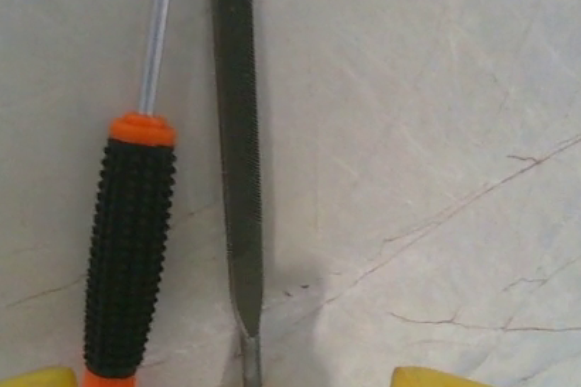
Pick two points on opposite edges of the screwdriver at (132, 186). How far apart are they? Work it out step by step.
True size ≈ 1.2 cm
Endpoints: (99, 182), (172, 191)
Apparent size = √((172 − 99)² + (191 − 182)²) = 74 px
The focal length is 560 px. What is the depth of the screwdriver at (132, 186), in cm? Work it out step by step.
Distance = focal length × true size ÷ apparent size = 560 × 1.2 ÷ 74 = 9.1 cm
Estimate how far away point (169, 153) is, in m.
0.094
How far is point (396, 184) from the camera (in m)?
0.113
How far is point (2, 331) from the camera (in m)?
0.104
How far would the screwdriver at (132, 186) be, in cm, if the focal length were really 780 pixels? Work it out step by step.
Distance = focal length × true size ÷ apparent size = 780 × 1.2 ÷ 74 = 12.6 cm
